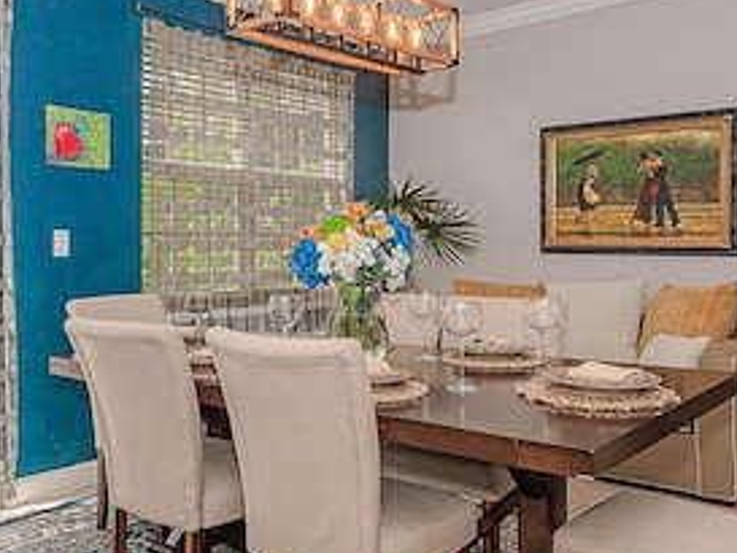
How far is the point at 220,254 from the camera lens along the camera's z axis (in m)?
4.60

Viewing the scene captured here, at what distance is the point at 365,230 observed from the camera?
8.72 ft

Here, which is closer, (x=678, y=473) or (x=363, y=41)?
(x=363, y=41)

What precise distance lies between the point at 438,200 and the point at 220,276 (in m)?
1.71

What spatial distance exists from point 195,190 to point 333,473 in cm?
280

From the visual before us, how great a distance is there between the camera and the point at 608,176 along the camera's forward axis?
4.95 m

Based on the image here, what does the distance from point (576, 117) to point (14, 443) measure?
358 cm

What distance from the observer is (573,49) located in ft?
16.6

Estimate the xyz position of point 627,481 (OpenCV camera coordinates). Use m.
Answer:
(1.20, 0.97, 4.14)

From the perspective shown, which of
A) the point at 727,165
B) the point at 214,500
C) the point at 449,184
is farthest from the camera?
the point at 449,184

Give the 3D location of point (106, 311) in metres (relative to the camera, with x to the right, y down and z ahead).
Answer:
(-1.05, 0.14, 3.21)

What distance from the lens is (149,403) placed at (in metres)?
2.32

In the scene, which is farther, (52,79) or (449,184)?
(449,184)

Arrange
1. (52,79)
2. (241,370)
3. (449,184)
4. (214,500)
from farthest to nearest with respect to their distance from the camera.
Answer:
(449,184) → (52,79) → (214,500) → (241,370)

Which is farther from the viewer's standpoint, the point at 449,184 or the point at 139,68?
the point at 449,184

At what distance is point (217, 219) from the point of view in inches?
180

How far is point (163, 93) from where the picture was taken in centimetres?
425

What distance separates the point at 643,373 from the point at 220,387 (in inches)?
46.6

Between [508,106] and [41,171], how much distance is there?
2952 mm

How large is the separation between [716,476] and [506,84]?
2.63 meters

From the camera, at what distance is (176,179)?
434 centimetres

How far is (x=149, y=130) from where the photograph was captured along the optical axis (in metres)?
4.19

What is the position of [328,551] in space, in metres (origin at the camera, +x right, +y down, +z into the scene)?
(-0.11, 0.67, 2.02)
